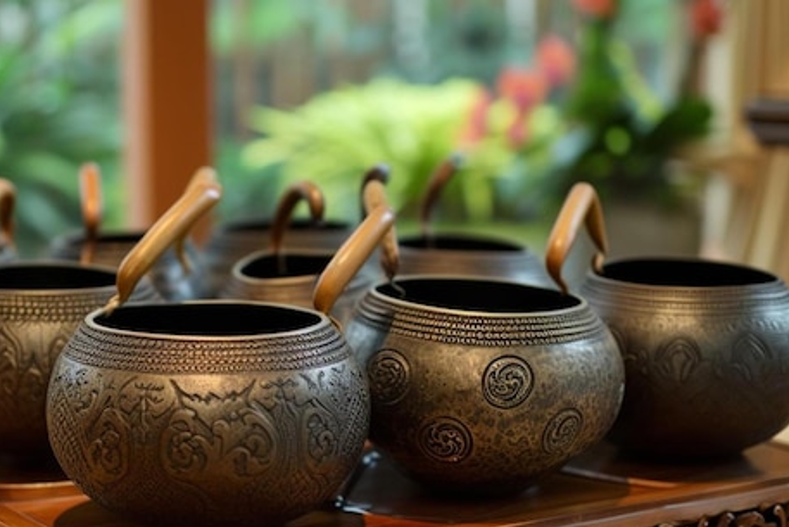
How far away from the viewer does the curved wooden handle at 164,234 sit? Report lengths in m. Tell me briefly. The curved wooden handle at 164,234 is at a depth of 1.009 m.
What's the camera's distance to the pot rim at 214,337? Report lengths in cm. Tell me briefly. The pot rim at 214,337 has a depth from the camera of 96.1 cm.
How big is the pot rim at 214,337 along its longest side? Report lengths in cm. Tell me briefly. The real-world length of the pot rim at 214,337 comes to approximately 10.5 cm.
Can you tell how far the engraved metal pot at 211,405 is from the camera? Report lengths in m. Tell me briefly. The distance from the camera to the engraved metal pot at 211,405 is 0.950 m.
